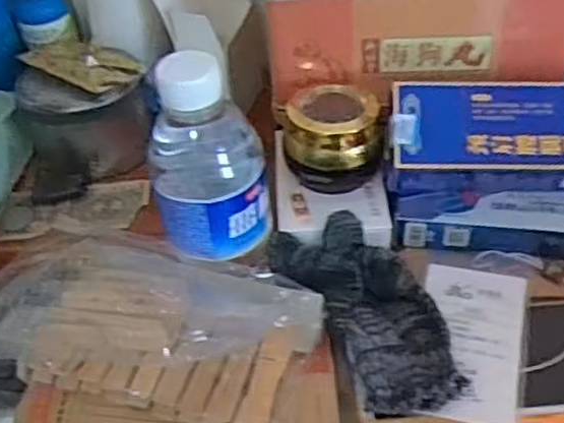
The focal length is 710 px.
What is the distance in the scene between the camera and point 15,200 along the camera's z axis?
52.7cm

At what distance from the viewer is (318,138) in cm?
45.2

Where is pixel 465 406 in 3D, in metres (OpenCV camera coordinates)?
(0.099, 0.105, 0.380)

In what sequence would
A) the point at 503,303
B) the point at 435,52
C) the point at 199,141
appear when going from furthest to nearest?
the point at 435,52 > the point at 503,303 > the point at 199,141

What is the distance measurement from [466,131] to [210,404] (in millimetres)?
222

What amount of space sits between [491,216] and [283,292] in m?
0.153

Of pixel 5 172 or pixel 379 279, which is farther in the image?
pixel 5 172

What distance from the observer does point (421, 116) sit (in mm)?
440

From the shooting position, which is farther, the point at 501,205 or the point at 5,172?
the point at 5,172

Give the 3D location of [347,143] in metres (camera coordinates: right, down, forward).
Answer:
(0.042, -0.044, 0.457)

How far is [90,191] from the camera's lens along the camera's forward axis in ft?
1.700

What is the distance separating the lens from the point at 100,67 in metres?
0.516

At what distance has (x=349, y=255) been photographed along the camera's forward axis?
1.446 feet

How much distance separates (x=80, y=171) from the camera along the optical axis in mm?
520

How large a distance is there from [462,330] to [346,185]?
121 mm

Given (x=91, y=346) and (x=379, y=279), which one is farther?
(x=379, y=279)

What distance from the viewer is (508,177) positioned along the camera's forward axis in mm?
446

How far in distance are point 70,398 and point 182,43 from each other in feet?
0.846

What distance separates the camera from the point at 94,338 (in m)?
0.377

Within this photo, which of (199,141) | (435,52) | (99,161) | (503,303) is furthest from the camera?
(99,161)

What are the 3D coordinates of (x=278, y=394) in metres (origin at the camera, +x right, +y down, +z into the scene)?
(-0.002, 0.094, 0.366)

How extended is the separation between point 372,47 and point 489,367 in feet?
0.711

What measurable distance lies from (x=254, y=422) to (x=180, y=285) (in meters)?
0.090
